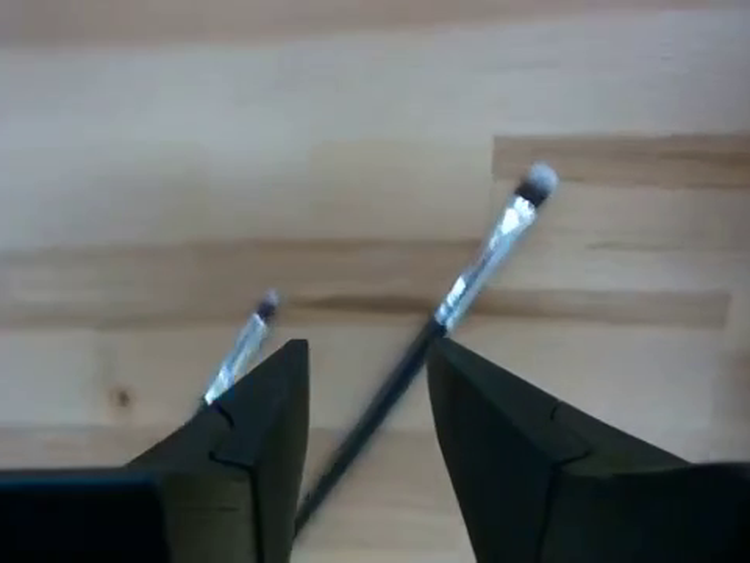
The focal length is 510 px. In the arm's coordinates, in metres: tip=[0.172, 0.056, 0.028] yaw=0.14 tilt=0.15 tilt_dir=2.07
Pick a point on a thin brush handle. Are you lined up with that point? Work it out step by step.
Thin brush handle: pixel (399, 382)
Going straight down, the gripper lands at: (374, 308)
Gap right in the picture: about 0.008 m
Gap up in the picture: about -0.022 m
Picture right, in the arm's axes = (cos(yaw), sin(yaw)) = (cos(0.14), sin(0.14)) = (0.990, 0.140)
Picture up, in the arm's axes = (-sin(yaw), cos(yaw)) = (-0.140, 0.990)
Move = gap right * picture right + gap up * picture up = 0.008 * (0.990, 0.140) + (-0.022) * (-0.140, 0.990) = (0.011, -0.021) m
Target = tip + move = (0.172, 0.056) + (0.011, -0.021) = (0.183, 0.035) m
Distance to move = sqrt(0.011^2 + (-0.021)^2) = 0.024 m
Lined up (within 0.02 m)? 0.024 >= 0.02, so no
